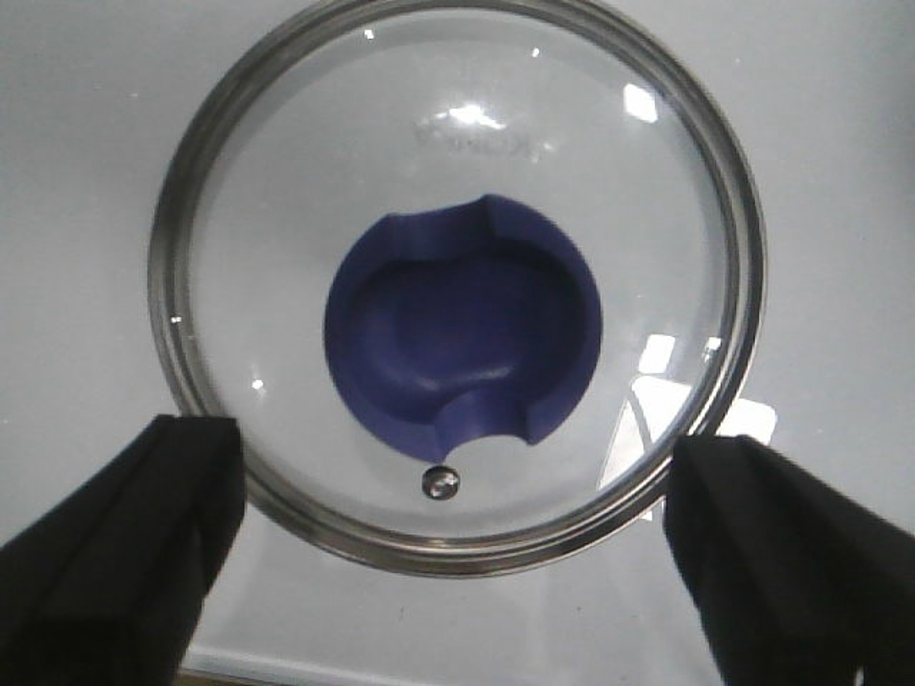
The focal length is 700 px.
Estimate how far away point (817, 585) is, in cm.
7.8
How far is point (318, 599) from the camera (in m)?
0.217
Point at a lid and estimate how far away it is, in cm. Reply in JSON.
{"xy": [449, 227], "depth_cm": 14.7}
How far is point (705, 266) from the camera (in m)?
0.202
